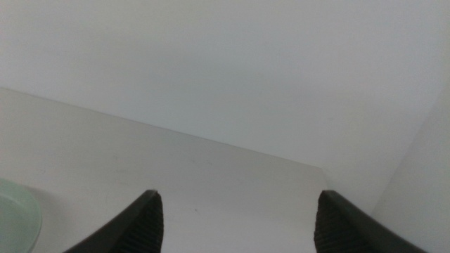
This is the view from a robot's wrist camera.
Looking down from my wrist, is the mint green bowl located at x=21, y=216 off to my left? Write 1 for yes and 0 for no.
1
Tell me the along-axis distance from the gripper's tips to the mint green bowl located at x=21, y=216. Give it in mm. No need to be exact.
Approximately 210 mm.
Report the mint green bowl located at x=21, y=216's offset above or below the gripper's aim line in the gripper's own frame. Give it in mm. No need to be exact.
157 mm down.
